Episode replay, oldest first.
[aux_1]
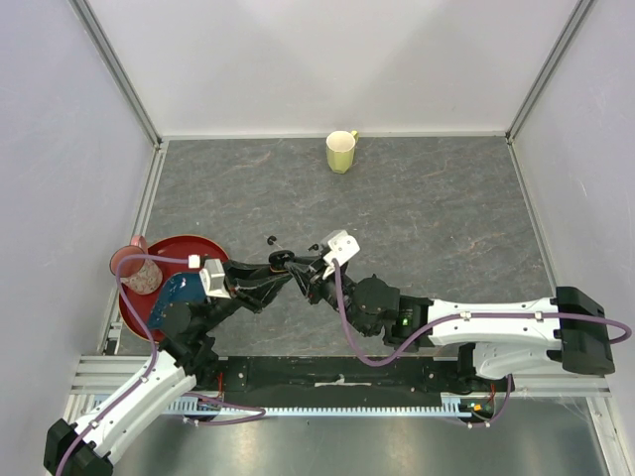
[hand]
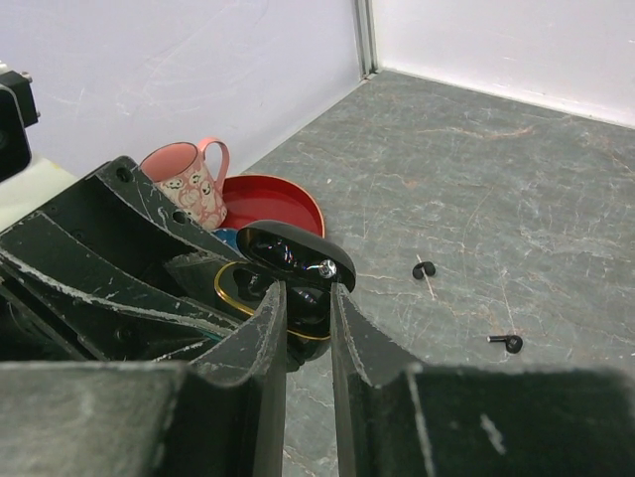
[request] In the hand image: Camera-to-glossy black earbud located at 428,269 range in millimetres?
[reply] approximately 463 mm
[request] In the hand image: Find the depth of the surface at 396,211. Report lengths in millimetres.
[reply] approximately 546 mm
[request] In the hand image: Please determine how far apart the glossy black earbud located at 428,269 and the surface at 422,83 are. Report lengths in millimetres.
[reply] approximately 457 mm
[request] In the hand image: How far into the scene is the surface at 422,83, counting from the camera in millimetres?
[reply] approximately 757 mm
